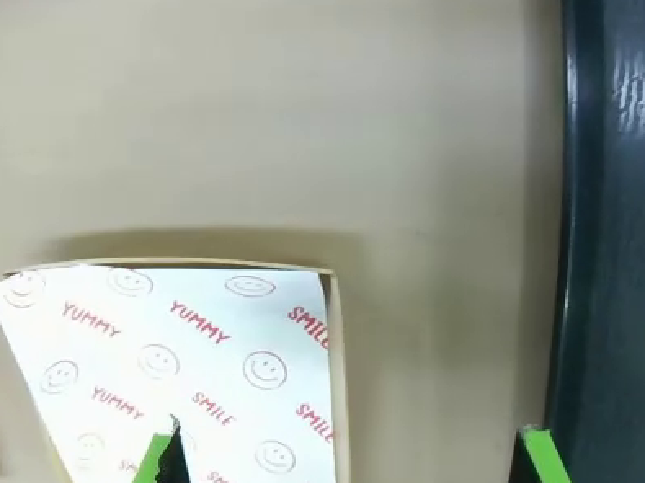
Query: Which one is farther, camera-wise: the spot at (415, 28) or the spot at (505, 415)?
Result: The spot at (505, 415)
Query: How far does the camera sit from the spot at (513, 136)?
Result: About 185 millimeters
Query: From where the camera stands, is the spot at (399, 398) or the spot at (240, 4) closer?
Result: The spot at (240, 4)
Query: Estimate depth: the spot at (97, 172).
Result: About 215 millimeters
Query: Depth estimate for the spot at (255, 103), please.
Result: About 197 millimeters
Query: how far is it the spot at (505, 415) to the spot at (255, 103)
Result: About 149 millimeters
